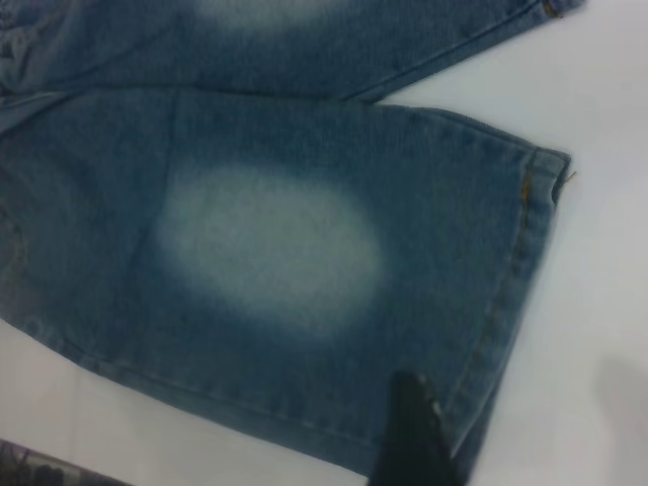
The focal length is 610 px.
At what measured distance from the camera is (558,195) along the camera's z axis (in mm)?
321

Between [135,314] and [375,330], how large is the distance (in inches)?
7.56

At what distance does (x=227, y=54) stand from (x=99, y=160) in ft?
0.447

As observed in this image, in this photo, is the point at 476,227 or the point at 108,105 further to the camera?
the point at 108,105

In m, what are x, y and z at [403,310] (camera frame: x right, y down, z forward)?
(0.049, 0.036, 0.353)

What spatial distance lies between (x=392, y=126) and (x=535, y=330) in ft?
0.474

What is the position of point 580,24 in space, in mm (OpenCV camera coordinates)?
(138, -118, 328)

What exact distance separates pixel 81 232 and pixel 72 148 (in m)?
0.071

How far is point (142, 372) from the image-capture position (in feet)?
1.450

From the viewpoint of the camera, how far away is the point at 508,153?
0.334 meters

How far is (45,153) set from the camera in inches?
20.41

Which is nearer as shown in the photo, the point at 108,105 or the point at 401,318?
the point at 401,318

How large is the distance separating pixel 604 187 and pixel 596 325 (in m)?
0.069

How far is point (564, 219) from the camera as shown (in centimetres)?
31.8

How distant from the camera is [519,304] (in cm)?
32.1

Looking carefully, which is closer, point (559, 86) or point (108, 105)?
point (559, 86)

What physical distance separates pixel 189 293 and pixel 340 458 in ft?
1.167

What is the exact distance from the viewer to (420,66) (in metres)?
0.374

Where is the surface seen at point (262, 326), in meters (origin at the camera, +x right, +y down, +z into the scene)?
(-0.036, 0.051, 0.399)

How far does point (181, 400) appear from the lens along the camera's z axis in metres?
0.420

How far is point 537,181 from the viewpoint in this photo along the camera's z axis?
0.324 meters
